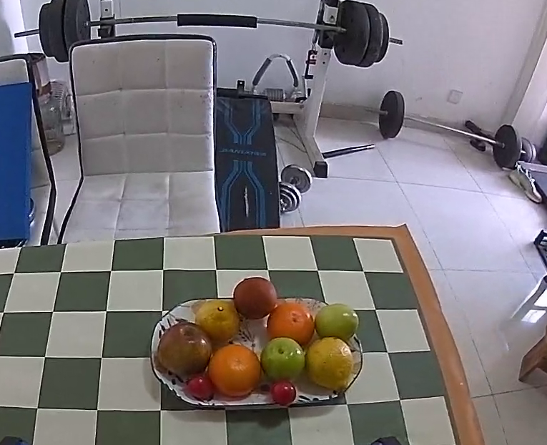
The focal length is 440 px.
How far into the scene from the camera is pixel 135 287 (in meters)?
0.61

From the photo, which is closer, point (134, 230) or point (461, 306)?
point (134, 230)

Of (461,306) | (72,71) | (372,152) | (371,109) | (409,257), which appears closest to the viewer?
(409,257)

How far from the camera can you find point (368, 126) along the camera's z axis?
2.66 metres

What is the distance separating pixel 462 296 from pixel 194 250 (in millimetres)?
1432

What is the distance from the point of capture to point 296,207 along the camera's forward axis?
184.2 cm

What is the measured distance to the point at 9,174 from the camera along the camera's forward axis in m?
0.98

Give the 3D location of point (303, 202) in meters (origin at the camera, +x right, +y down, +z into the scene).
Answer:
(0.136, -0.090, 1.975)

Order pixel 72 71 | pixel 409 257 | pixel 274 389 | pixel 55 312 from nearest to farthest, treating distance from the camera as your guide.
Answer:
pixel 274 389, pixel 55 312, pixel 409 257, pixel 72 71

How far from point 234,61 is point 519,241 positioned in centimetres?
177.6

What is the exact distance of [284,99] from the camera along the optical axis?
2344 millimetres

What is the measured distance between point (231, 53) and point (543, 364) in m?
2.03

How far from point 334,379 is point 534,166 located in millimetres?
2828

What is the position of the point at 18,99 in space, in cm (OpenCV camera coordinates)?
(-63.9, -35.8, 98.2)

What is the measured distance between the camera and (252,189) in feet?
5.75

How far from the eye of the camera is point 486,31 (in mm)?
2321

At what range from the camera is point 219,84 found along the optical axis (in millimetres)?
2329

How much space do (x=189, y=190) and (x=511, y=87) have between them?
2.51m

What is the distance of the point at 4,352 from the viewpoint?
49.2cm

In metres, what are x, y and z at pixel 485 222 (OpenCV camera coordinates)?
(1.139, -0.053, 2.171)

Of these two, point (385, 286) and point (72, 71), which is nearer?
point (385, 286)

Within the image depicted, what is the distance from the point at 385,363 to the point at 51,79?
7.099 ft

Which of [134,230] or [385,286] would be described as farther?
[134,230]
